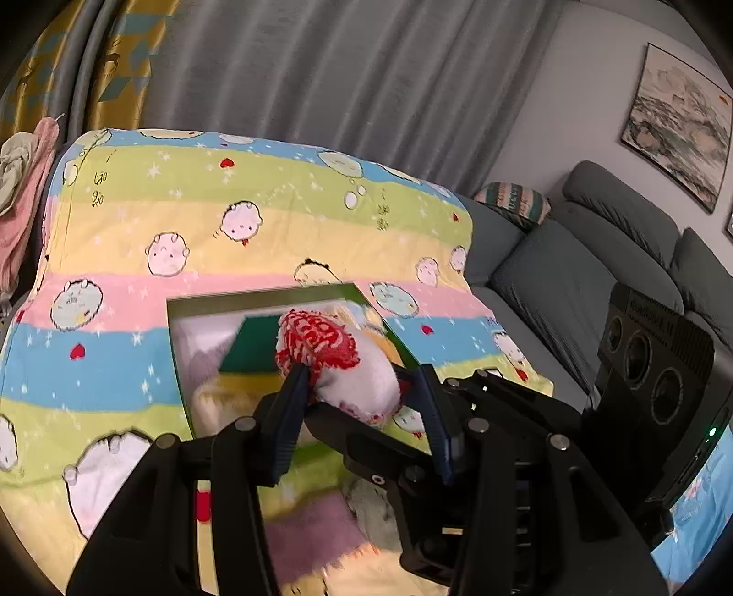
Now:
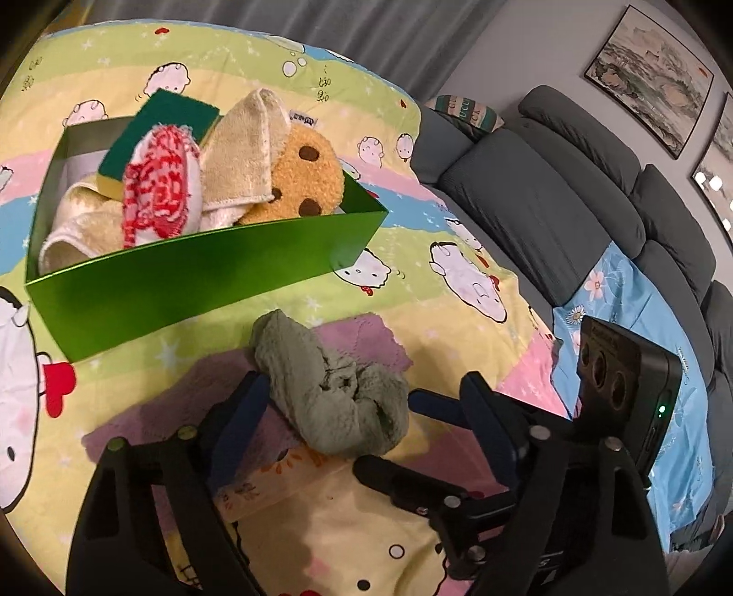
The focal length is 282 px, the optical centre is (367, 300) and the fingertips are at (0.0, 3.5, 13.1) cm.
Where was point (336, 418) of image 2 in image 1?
[390, 533]
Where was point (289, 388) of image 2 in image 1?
[367, 523]
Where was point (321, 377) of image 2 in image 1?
[384, 513]
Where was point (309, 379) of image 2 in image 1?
[378, 515]
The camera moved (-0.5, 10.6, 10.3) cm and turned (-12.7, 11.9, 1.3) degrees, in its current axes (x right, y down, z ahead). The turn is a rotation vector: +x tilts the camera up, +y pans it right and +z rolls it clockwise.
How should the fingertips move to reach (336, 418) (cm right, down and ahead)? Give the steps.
Same point in image 1: (390, 533)
Lens distortion: too large to triangulate
Depth by eye ~ 12.5 cm
Right of the camera ~ -1.5 cm
Down from the camera ~ 5.6 cm
From the fingertips = (right, down, depth) - fingertips = (-1.5, 5.6, 12.5) - (0.0, 3.5, 13.1) = (-1.5, 2.1, -0.6) cm
Is that point where the fingertips would close? no
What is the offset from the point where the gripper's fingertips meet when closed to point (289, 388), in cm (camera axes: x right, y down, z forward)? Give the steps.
Same point in image 1: (367, 523)
Lens distortion: too large to triangulate
Depth by eye ~ 11.3 cm
Right of the camera ~ -3.3 cm
Down from the camera ~ 3.8 cm
From the fingertips = (right, down, depth) - fingertips = (-3.3, 3.8, 11.3) - (0.0, 3.5, 13.1) = (-3.3, 0.3, -1.8) cm
Is that point where the fingertips would close? maybe
